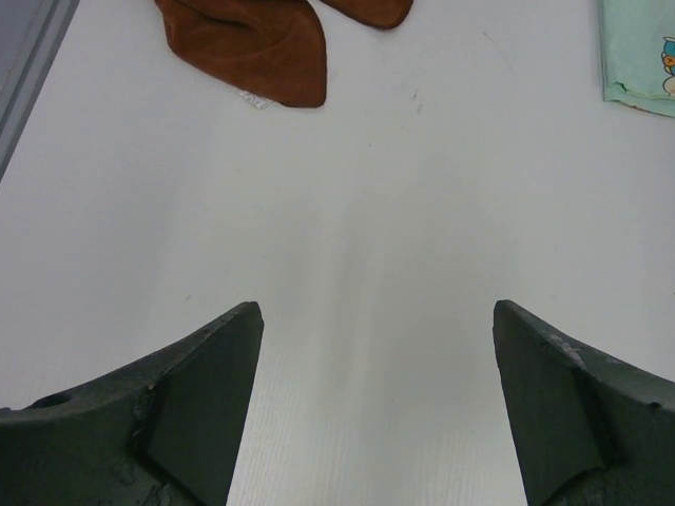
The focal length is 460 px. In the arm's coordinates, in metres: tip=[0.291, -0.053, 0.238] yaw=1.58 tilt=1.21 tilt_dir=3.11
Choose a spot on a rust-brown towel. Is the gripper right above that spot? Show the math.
Rust-brown towel: pixel (252, 41)
Going straight down, the gripper lands at: (346, 366)
Offset right in the picture ≈ -0.095 m
Offset up in the picture ≈ 0.296 m
Picture right, in the arm's axes = (cos(yaw), sin(yaw)) = (cos(1.58), sin(1.58)) = (-0.009, 1.000)
Picture up, in the arm's axes = (-sin(yaw), cos(yaw)) = (-1.000, -0.009)
Move = offset right × picture right + offset up × picture up = -0.095 × (-0.009, 1.000) + 0.296 × (-1.000, -0.009) = (-0.295, -0.098) m
New position = tip + move = (0.291, -0.053) + (-0.295, -0.098) = (-0.004, -0.151) m
Distance to move = √((-0.295)² + (-0.098)²) = 0.311 m
Lined up (within 0.02 m)? 0.311 ≥ 0.02, so no
